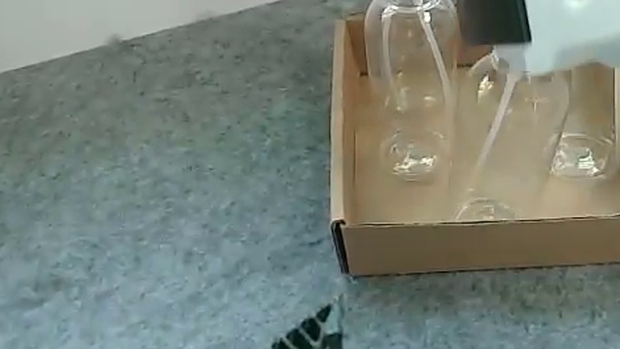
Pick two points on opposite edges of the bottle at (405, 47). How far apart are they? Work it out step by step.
Real size ~ 4.2 cm
Edge pixels: (366, 47), (456, 47)
Size in pixels = 456 - 366 = 90 px
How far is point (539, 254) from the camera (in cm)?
26.2
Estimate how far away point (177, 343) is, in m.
0.27
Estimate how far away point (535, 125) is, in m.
0.33
